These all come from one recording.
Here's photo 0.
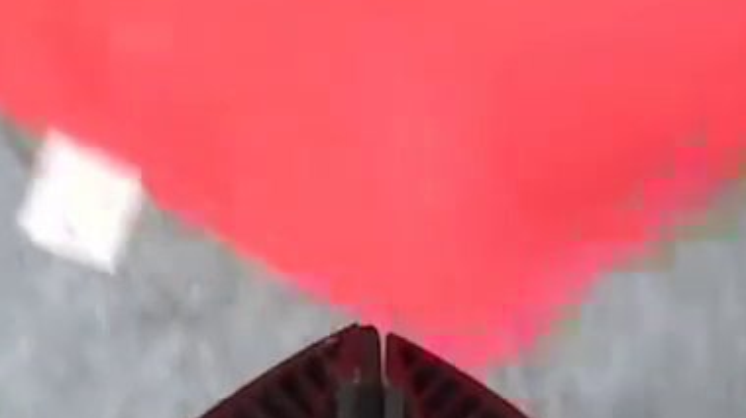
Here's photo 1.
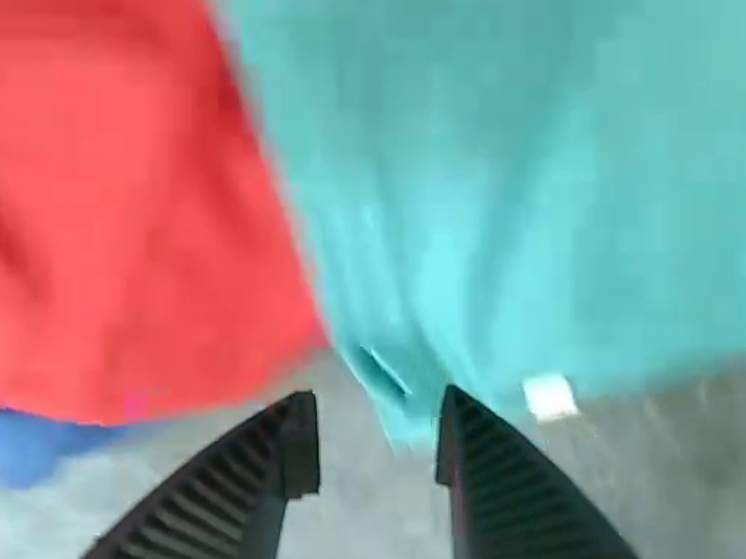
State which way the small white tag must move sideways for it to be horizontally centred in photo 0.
right
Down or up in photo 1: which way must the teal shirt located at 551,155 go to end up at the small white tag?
down
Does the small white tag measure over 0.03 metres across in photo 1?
no
